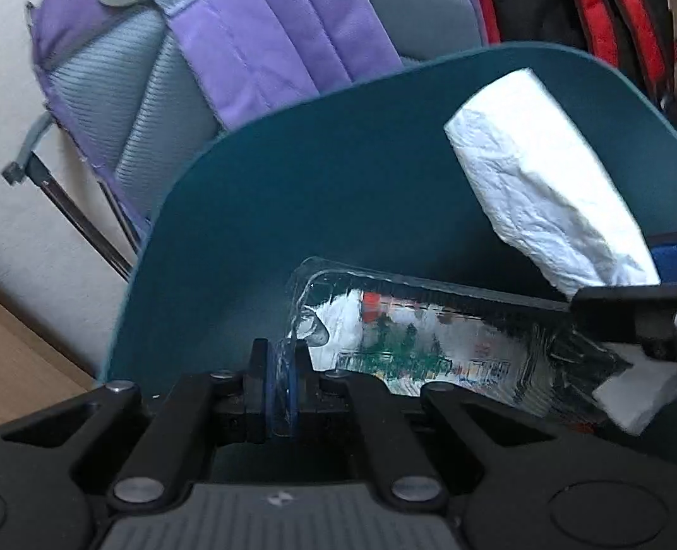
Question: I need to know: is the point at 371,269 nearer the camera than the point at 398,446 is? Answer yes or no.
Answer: No

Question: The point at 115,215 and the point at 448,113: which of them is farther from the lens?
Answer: That would be the point at 115,215.

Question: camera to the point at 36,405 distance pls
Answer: Somewhere near 59.4 cm.

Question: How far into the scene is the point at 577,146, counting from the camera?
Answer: Somewhere near 11.8 cm.

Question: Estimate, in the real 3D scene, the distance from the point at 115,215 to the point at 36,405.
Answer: approx 36.4 cm

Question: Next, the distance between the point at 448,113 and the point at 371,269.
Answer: Just about 11.5 cm.

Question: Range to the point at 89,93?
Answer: About 24.7 cm.

